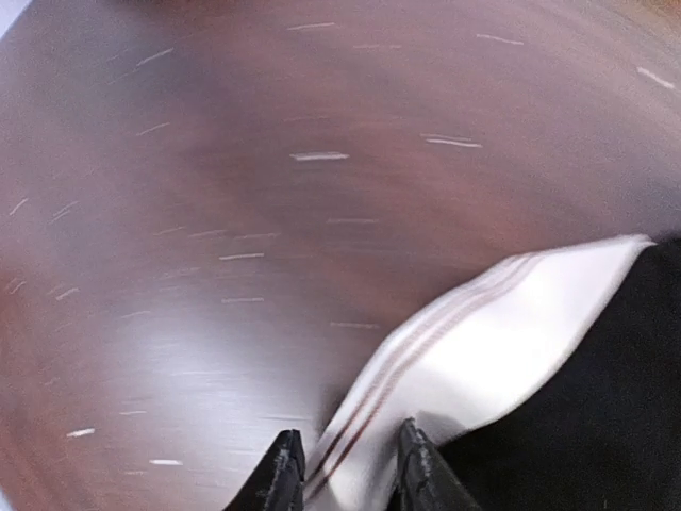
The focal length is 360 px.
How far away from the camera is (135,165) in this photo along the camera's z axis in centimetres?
14.6

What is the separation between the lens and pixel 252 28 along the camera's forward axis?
151mm

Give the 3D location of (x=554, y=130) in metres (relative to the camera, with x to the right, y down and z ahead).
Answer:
(0.078, -0.046, 0.114)

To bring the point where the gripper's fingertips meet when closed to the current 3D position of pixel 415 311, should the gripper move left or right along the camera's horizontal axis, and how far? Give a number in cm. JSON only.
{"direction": "right", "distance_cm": 2.0}

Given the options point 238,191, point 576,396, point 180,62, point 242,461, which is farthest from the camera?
point 180,62

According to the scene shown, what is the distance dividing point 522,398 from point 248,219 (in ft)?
0.361

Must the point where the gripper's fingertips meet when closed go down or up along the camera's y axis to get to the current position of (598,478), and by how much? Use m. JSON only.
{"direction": "down", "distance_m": 0.019}

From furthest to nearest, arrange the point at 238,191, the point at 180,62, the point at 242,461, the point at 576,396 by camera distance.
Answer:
the point at 180,62, the point at 238,191, the point at 242,461, the point at 576,396

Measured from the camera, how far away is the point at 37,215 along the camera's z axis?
0.518 ft

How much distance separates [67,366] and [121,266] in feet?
0.203

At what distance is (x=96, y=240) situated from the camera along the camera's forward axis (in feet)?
0.468

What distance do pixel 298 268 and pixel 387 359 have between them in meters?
0.043

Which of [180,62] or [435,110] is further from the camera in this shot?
[180,62]

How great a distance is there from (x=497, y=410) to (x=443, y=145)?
8.9 centimetres

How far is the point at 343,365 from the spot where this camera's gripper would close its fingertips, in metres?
0.027

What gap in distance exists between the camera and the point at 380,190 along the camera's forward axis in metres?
0.121

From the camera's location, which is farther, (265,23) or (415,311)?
(265,23)

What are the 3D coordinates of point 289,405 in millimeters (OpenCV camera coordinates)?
(-19, 50, 112)

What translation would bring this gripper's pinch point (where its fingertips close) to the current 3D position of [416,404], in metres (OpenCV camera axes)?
(0.018, -0.013, 0.001)

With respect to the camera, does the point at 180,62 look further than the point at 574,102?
Yes

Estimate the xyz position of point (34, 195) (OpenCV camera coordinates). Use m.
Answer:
(-0.192, -0.036, 0.163)

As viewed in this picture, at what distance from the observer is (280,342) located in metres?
0.117

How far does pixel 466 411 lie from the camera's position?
3.63 inches

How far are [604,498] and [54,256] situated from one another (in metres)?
0.263

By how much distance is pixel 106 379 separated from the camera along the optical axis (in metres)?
0.127

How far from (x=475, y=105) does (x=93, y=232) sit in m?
0.177

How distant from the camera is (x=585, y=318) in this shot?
0.094 metres
